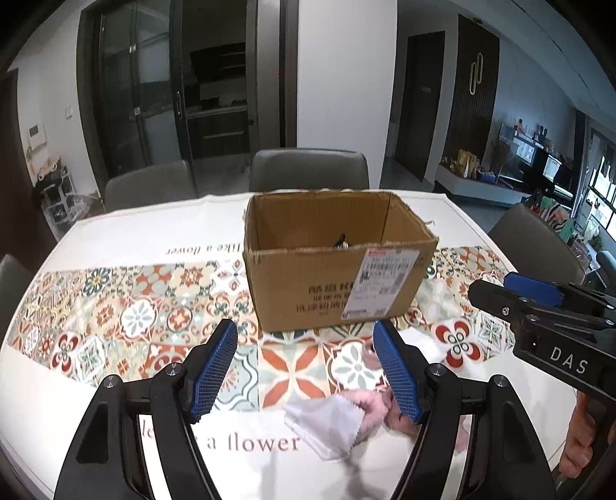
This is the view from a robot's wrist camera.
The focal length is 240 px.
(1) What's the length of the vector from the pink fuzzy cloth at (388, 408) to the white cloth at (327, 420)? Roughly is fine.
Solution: Looks like 7 cm.
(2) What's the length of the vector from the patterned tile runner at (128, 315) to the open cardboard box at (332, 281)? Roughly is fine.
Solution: Looks like 37 cm.
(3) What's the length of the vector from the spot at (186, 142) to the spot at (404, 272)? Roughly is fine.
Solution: Looks like 158 cm.
